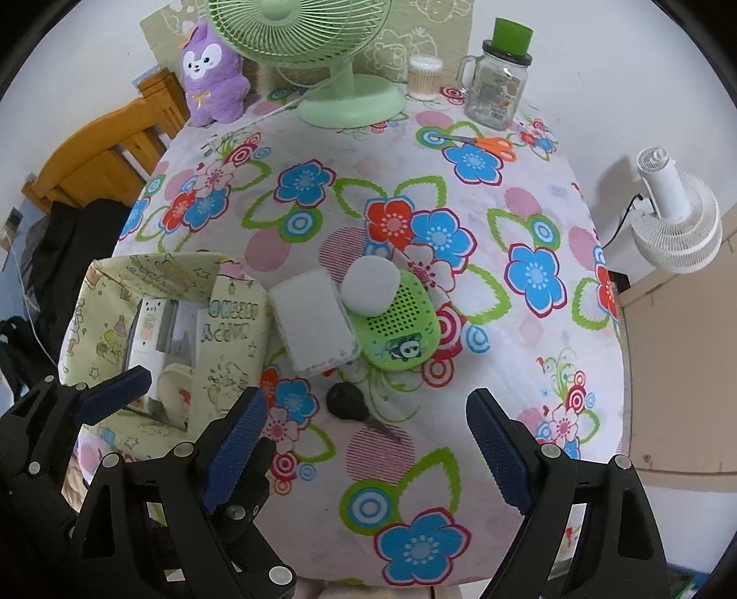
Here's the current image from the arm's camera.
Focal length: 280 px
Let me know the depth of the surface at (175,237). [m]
approx. 0.303 meters
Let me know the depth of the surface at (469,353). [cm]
approx. 24.4 centimeters
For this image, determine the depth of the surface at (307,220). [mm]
approx. 297 millimeters
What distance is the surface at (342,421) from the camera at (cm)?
approx. 23.1 centimeters
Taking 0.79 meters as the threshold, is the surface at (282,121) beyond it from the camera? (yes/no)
no
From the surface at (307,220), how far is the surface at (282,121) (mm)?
approx. 229 millimeters
